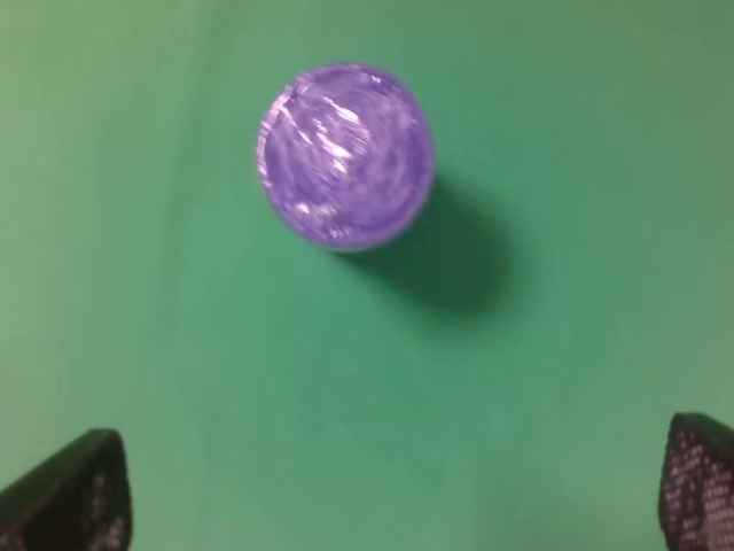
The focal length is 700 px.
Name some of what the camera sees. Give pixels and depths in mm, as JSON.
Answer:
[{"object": "purple lid", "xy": [345, 155], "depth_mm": 244}]

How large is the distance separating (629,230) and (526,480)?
0.14 m

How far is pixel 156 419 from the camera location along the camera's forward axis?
362mm

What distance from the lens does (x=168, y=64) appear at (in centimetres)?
35.8

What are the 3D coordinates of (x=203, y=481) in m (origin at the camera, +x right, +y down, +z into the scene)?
(-0.086, 0.106, 0.363)

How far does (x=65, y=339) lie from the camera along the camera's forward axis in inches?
14.13

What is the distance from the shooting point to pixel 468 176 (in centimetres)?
36.4

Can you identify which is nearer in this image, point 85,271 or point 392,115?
point 392,115

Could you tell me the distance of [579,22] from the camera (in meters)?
0.36

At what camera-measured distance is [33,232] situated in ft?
1.17

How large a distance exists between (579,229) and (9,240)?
29.2cm

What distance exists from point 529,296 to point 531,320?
1.3 centimetres

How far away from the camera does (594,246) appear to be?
0.37 metres

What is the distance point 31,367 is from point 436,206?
0.22 metres

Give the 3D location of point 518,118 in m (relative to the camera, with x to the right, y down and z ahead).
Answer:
(0.077, -0.082, 0.364)

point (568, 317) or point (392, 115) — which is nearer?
point (392, 115)

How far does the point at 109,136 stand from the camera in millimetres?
357
